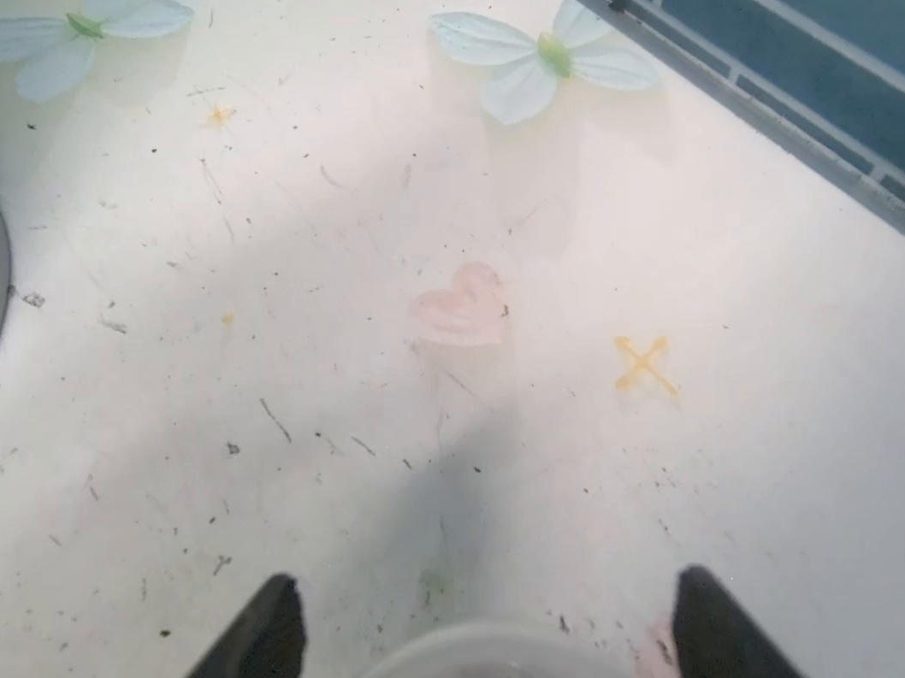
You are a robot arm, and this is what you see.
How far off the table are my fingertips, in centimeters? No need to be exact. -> 8 cm.
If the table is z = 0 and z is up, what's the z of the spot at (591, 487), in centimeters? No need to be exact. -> 0 cm.
